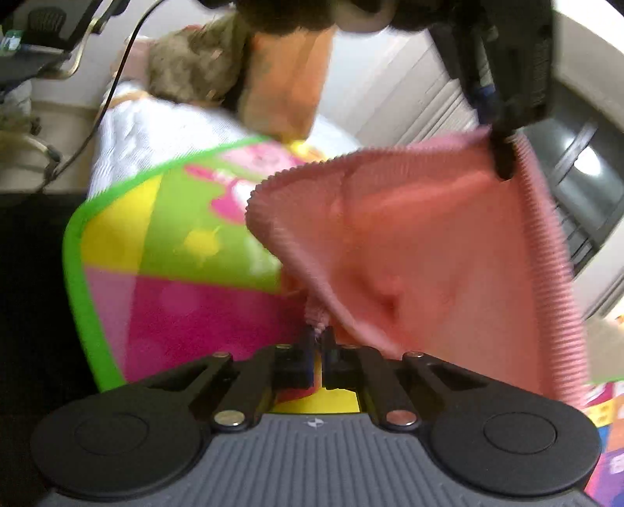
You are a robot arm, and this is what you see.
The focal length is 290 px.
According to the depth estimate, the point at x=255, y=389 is seven centimetres from the camera.
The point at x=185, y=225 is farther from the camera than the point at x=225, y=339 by five centimetres.
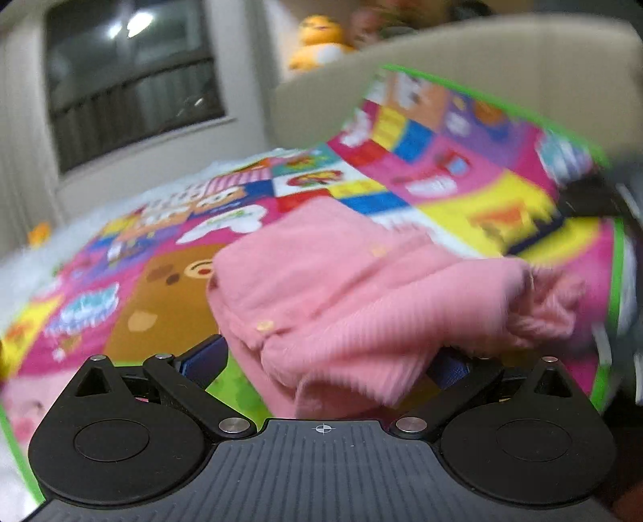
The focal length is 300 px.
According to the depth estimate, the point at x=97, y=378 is seven centimetres from the camera.
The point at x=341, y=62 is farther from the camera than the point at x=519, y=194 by thirty-nine centimetres.
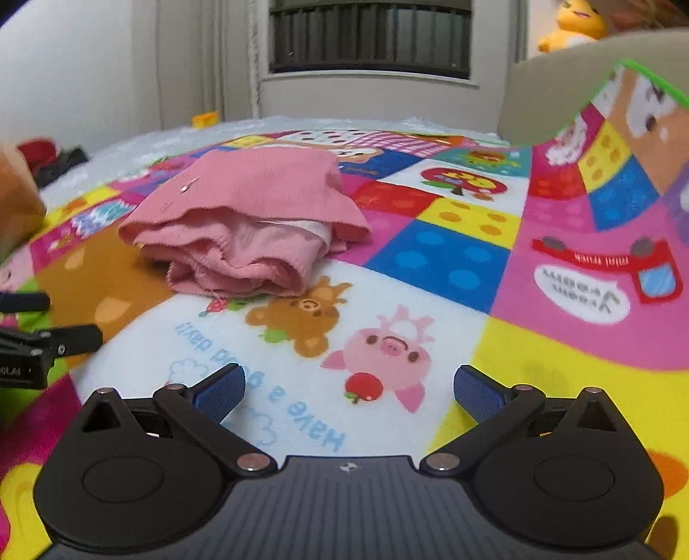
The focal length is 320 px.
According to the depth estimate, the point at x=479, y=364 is sixteen centimetres from the camera.
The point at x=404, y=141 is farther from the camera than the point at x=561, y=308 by forty-seven centimetres.
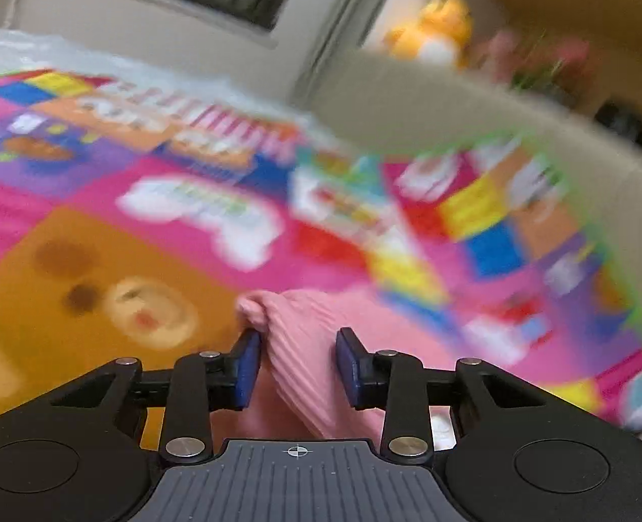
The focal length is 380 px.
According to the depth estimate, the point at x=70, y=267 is eighteen centimetres from the camera.
